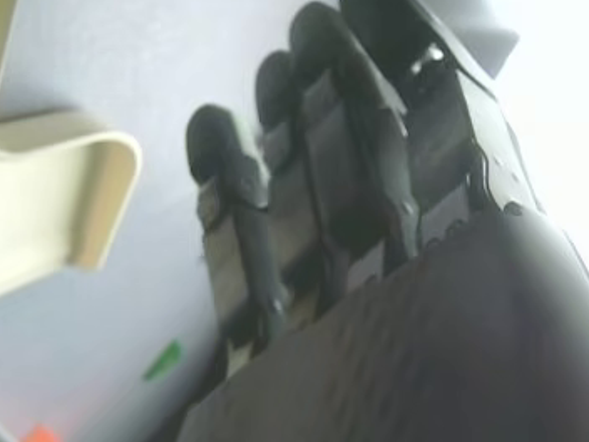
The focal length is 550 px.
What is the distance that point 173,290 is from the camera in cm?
43.9

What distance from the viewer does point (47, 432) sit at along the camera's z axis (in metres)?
0.401

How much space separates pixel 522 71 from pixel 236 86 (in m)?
0.184

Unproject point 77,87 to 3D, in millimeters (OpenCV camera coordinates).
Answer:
(-79, -48, 202)

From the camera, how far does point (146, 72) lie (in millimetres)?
229

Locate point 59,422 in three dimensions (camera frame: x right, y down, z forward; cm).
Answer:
(-17.6, 15.1, 41.4)

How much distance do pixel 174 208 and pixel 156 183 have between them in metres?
0.041

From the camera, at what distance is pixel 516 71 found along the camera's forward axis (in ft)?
1.152

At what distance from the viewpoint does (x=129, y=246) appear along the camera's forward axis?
0.322 metres

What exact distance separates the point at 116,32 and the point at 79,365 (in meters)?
0.254

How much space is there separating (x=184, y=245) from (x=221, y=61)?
16.2 centimetres

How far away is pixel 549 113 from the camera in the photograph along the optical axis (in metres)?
0.355

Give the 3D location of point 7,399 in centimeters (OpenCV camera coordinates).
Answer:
(-16.2, 10.1, 31.2)

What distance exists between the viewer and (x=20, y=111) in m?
0.188

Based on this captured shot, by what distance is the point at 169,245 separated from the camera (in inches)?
14.69

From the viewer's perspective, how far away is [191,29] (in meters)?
0.236
